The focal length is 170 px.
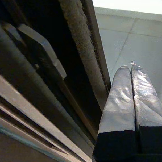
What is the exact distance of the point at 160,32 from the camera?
4.874ft

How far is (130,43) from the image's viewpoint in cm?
151.5

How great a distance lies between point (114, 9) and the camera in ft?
5.945

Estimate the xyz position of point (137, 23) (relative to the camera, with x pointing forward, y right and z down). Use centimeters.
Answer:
(161.5, 54.8, -56.0)

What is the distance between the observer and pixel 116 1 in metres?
1.730

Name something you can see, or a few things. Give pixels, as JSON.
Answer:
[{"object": "fuzzy seal strip", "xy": [79, 35]}]

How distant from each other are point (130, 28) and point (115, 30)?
143 mm

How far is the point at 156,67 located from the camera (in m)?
1.307

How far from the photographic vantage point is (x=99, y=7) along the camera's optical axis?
1888 mm

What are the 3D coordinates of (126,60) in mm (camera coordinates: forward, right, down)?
(1418, 385, -170)

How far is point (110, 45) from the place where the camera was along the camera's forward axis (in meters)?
1.559

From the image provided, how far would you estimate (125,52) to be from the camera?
4.834 feet
